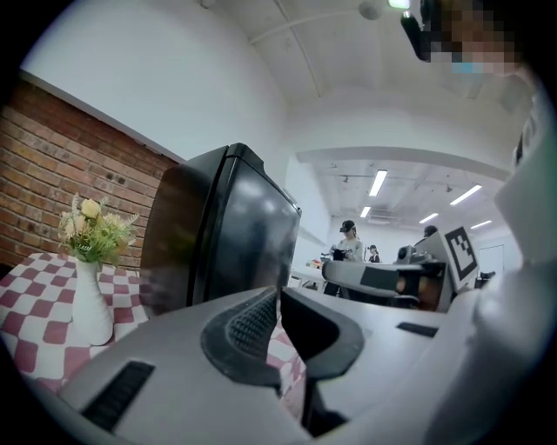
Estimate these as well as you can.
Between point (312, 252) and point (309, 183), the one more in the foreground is point (309, 183).
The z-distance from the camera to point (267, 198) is 0.29 m.
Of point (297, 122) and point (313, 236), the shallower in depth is point (297, 122).
